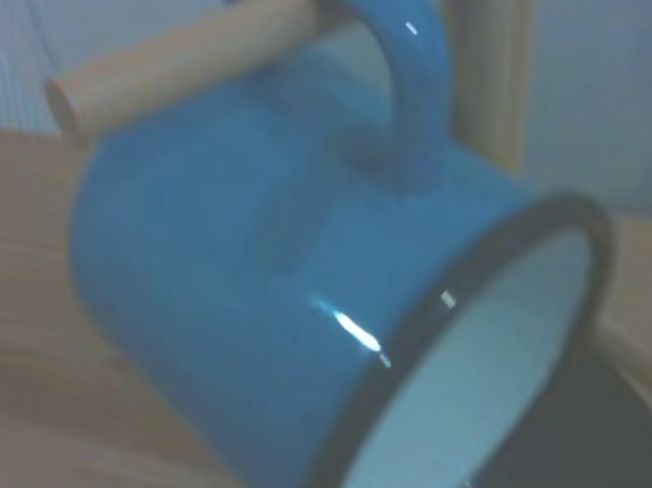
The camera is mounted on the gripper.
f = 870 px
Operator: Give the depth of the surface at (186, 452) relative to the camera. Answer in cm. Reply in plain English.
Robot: The surface at (186, 452) sits 35.4 cm from the camera.
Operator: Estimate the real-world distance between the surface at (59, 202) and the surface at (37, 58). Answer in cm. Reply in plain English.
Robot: In the real scene, the surface at (59, 202) and the surface at (37, 58) are separated by 52.3 cm, point to point.
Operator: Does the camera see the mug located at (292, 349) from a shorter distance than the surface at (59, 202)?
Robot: Yes.
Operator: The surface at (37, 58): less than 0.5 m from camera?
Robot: No.
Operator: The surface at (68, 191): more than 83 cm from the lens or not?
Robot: No.
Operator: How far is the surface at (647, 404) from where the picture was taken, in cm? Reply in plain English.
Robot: From where the picture was taken, the surface at (647, 404) is about 31.4 cm away.
